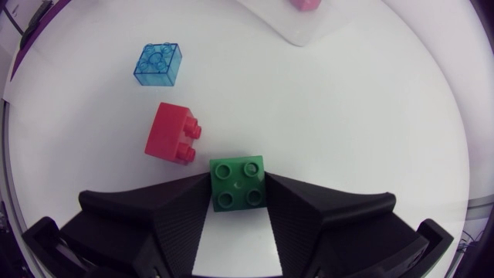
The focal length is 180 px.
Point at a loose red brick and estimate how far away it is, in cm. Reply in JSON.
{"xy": [171, 133], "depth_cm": 9.1}
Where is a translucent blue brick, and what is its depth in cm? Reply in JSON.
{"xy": [159, 63], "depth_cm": 11.8}
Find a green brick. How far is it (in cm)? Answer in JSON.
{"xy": [240, 184], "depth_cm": 11.8}
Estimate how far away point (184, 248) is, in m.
0.072
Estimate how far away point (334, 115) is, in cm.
13.5
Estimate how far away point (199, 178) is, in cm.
10.4
